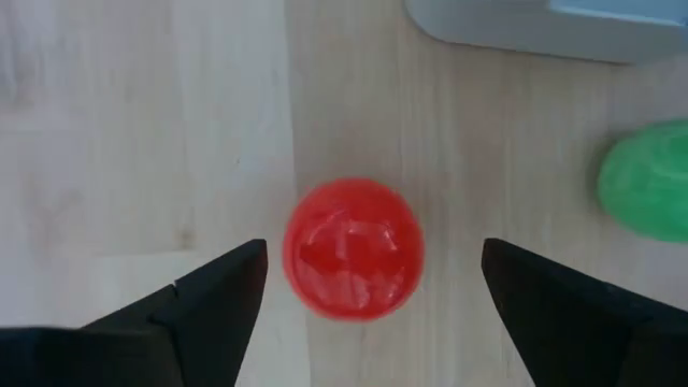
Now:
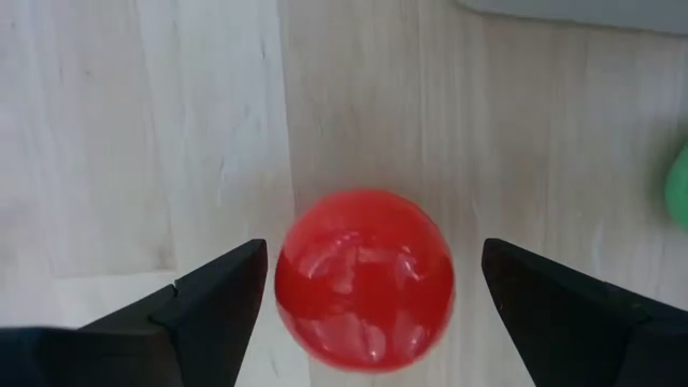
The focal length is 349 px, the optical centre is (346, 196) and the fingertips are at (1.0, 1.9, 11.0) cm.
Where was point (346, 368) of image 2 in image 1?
[337, 316]
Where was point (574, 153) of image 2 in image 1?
[524, 156]
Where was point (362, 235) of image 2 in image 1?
[351, 212]
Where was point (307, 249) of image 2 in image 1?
[307, 224]
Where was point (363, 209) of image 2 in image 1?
[352, 192]
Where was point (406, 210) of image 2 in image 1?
[387, 193]
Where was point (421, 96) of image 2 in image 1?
[401, 109]
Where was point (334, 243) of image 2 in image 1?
[328, 218]
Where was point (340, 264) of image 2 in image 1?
[332, 235]
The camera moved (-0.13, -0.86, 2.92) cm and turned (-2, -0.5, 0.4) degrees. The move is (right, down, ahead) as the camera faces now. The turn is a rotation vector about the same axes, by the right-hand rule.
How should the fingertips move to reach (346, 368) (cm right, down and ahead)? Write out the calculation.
Same point in image 1: (337, 316)
Lens distortion: small
With the camera's turn undone = (337, 316) rotated by (2, 0.5, -0.4) degrees = (341, 303)
Parallax in y = 303 − 368 = -65 px
Pixels from centre = 303 − 196 = 107 px
Depth = (focal length × move down − pixels from centre × move ahead) / parallax = (349 × (-0.86) − 107 × 2.92) / (-65) = (-300.14 − 312.44) / (-65) = -612.58 / (-65) = 9.4 cm
Right of the camera = (x − centre x) × depth / focal length = (346 − 346) × 9.4 / 349 = 0.0 cm
Down from the camera = (y − centre y) × depth / focal length = (368 − 196) × 9.4 / 349 = 4.6 cm
Offset = (right, down, depth) − fingertips = (0.0, 4.6, 9.4) − (1.0, 1.9, 11.0) = (-1.0, 2.7, -1.6) cm
Would closing now pinch that exact spot? no
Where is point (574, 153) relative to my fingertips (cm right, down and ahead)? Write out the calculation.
Same point in image 1: (524, 156)
Lens distortion: small
With the camera's turn undone = (524, 156) rotated by (2, 0.5, -0.4) degrees = (528, 142)
Parallax in x = 528 − 574 = -46 px
Pixels from centre = 528 − 346 = 182 px
Depth = (focal length × move right − pixels from centre × move ahead) / parallax = (349 × (-0.13) − 182 × 2.92) / (-46) = (-45.37 − 531.44) / (-46) = -576.81 / (-46) = 12.5 cm
Right of the camera = (x − centre x) × depth / focal length = (574 − 346) × 12.5 / 349 = 8.2 cm
Down from the camera = (y − centre y) × depth / focal length = (153 − 196) × 12.5 / 349 = -1.5 cm
Offset = (right, down, depth) − fingertips = (8.2, -1.5, 12.5) − (1.0, 1.9, 11.0) = (7.2, -3.4, 1.5) cm
Would closing now pinch that exact spot? no
